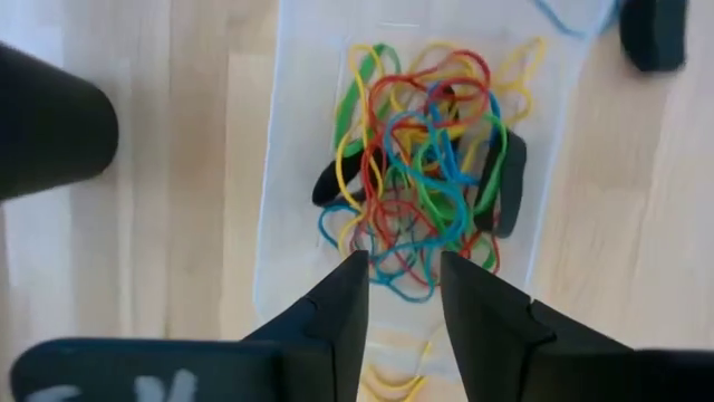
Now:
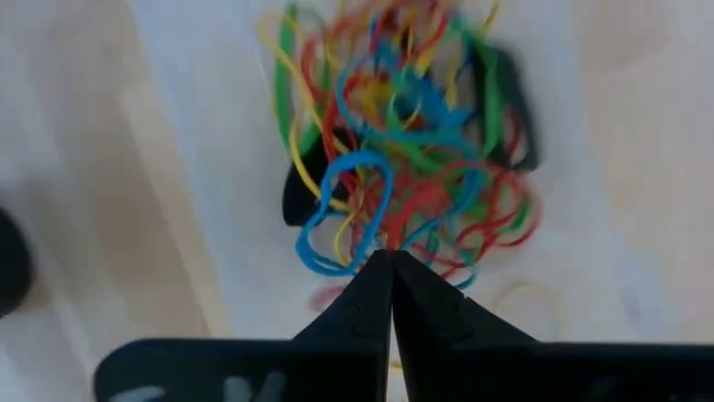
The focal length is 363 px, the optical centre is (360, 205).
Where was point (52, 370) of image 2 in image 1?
[97, 232]
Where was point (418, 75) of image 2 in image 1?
[450, 137]
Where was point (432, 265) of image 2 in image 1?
[405, 274]
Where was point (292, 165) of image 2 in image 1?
[333, 162]
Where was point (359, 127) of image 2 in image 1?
[392, 156]
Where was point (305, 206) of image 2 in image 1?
[330, 194]
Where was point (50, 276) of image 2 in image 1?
[123, 164]
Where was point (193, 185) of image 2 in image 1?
[255, 143]
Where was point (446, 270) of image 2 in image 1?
[414, 283]
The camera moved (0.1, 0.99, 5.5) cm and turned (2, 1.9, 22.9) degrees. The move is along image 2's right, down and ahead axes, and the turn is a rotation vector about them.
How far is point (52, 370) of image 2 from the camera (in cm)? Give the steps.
Match in image 1: (97, 232)
Lens distortion: small
With the camera's turn undone = (97, 232) rotated by (-2, -1.9, -22.9) degrees = (111, 351)
Shift in x = 111 - 52 = 59 px
Pixels from centre = 111 - 360 = -249 px
Depth = (focal length × move right - pixels from centre × move ahead) / shift = (363 × 0.1 - (-249) × 5.5) / 59 = (36.3 - (-1369.5)) / 59 = 1405.8 / 59 = 23.8 cm
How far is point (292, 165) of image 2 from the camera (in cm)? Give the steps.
Match in image 1: (333, 162)
Lens distortion: small
With the camera's turn undone = (333, 162) rotated by (-2, -1.9, -22.9) degrees = (309, 191)
Shift in y = 191 - 165 = 26 px
Pixels from centre = 191 - 205 = -14 px
Depth = (focal length × move down - pixels from centre × move ahead) / shift = (363 × 0.99 - (-14) × 5.5) / 26 = (359.37 - (-77)) / 26 = 436.37 / 26 = 16.8 cm
